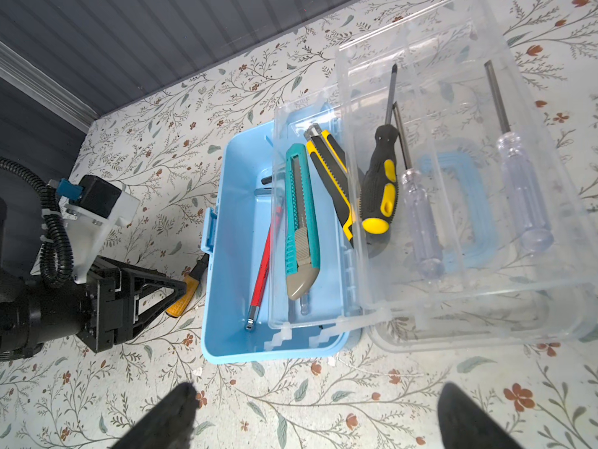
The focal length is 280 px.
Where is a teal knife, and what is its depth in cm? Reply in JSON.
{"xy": [302, 250], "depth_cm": 25.2}
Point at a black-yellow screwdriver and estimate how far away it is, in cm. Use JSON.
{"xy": [378, 197], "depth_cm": 19.1}
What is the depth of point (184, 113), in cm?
58.8
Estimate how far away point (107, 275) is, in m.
0.264
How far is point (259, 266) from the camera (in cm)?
37.7
